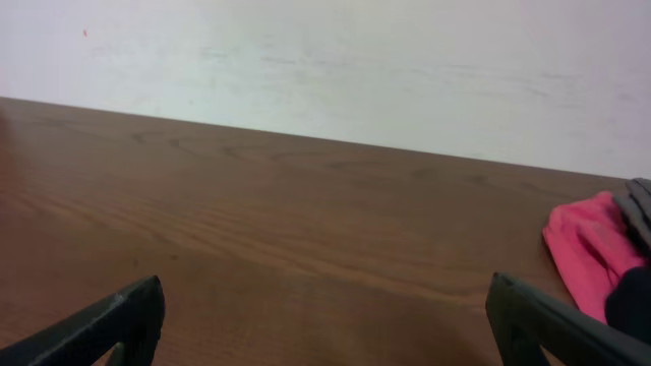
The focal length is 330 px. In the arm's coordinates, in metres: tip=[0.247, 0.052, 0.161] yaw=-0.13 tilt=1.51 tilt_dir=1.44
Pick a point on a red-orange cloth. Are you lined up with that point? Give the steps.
Red-orange cloth: at (590, 249)
Going straight down, the gripper lands: below the image
Error right in the image ≈ 0.296 m
Error up in the image ≈ 0.218 m
Image right, in the arm's axes = (cos(yaw), sin(yaw)) = (cos(-0.13), sin(-0.13)) = (0.992, -0.130)
Image up, in the arm's axes = (-sin(yaw), cos(yaw)) = (0.130, 0.992)
Move = error right × image right + error up × image up = 0.296 × (0.992, -0.130) + 0.218 × (0.130, 0.992) = (0.322, 0.178) m
Target = tip + move = (0.247, 0.052) + (0.322, 0.178) = (0.569, 0.230) m
Length of the move = √(0.322² + 0.178²) = 0.368 m
Lined up (within 0.02 m)? 0.368 ≥ 0.02, so no
